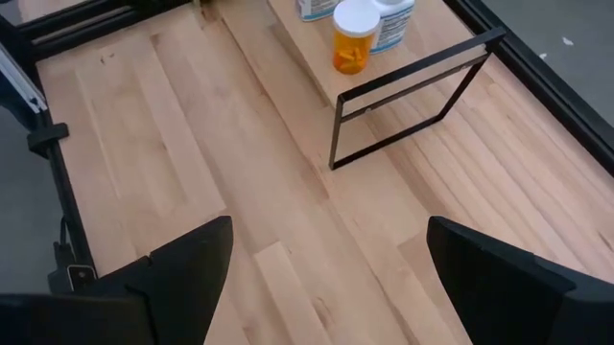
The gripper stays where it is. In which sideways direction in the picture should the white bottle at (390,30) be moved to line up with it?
Left.

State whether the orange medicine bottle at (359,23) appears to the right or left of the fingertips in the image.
Right.

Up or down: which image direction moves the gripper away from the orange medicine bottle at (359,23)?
Down.

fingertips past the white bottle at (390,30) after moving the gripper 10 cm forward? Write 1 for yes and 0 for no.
0

